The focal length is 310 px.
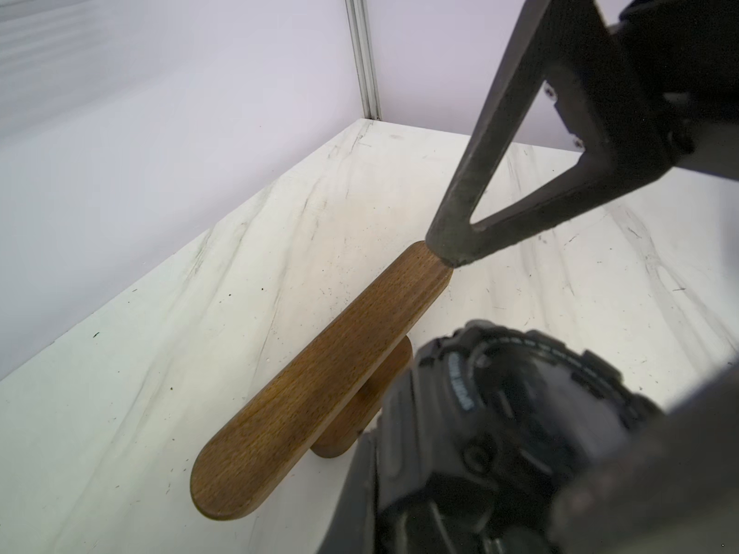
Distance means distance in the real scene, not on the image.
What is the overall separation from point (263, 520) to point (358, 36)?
2.592 feet

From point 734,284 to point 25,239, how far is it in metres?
0.80

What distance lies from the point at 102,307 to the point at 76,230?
3.95 inches

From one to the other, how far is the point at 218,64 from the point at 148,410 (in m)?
0.46

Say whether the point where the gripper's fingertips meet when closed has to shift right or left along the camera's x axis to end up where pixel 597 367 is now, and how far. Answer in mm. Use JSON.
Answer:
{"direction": "right", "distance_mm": 51}

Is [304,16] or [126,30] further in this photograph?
[304,16]

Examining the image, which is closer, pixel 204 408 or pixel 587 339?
pixel 587 339

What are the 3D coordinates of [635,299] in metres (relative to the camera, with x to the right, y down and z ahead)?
(0.286, 0.023, 0.316)

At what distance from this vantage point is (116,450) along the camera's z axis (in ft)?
1.04

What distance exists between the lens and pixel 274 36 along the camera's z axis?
1.787ft

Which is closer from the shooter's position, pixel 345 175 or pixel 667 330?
pixel 667 330

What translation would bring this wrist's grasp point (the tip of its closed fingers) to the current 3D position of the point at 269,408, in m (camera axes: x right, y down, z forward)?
(-0.075, 0.036, 0.126)

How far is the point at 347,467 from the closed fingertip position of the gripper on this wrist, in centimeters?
20.2

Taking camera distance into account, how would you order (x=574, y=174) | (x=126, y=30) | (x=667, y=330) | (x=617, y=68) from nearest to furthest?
(x=617, y=68) → (x=574, y=174) → (x=667, y=330) → (x=126, y=30)

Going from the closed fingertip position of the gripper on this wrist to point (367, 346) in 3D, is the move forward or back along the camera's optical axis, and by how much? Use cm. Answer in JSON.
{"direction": "forward", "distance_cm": 15.0}

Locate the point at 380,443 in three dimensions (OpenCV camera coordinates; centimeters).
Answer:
(0.3, 3.7, 7.5)

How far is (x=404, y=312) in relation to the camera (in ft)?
0.86

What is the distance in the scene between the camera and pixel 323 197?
1.791 feet

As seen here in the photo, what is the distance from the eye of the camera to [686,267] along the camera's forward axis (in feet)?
1.08

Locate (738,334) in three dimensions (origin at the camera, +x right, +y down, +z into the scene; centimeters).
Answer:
(34.9, 5.1, 27.3)

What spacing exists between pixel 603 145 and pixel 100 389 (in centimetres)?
48.5

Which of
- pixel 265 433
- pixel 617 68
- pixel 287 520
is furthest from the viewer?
pixel 287 520

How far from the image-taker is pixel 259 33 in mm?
525

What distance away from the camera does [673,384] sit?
10.15 inches

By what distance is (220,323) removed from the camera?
399 millimetres

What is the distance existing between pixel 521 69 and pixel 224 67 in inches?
22.01

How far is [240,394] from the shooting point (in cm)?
33.2
